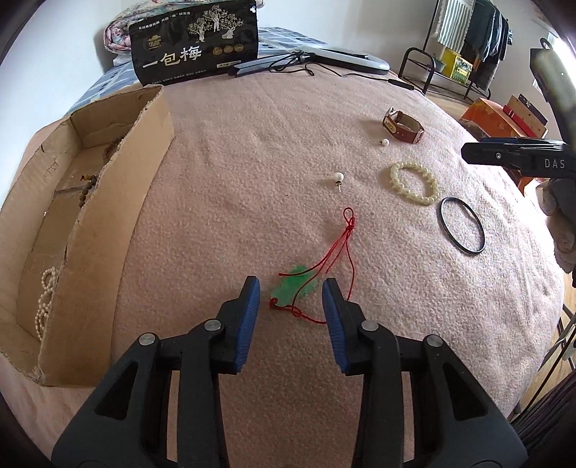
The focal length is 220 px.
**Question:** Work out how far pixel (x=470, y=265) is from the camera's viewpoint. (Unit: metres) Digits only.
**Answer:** 0.151

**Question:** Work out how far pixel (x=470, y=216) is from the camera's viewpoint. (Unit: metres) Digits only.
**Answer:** 0.186

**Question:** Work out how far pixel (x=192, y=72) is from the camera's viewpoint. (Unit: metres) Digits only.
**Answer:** 0.310

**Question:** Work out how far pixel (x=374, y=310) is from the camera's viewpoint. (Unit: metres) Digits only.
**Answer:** 0.128

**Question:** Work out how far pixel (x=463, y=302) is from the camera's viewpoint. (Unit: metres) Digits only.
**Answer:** 0.131

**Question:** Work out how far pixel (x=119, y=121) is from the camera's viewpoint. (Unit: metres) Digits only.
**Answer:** 0.182

